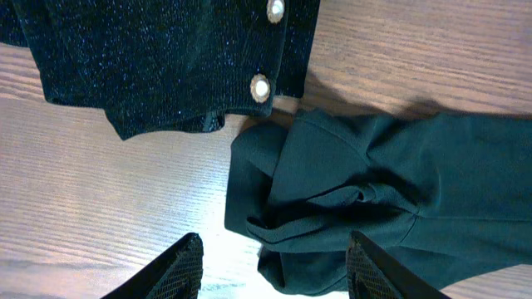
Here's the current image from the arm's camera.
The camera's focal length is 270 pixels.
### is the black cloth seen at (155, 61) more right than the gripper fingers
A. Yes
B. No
B

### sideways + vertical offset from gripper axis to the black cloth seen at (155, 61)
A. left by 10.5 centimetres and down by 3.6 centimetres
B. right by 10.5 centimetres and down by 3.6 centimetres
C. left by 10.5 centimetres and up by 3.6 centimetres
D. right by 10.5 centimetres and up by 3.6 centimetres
C

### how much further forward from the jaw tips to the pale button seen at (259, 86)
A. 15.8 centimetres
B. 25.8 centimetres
A

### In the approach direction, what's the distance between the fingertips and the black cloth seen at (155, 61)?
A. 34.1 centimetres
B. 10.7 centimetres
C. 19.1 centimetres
C

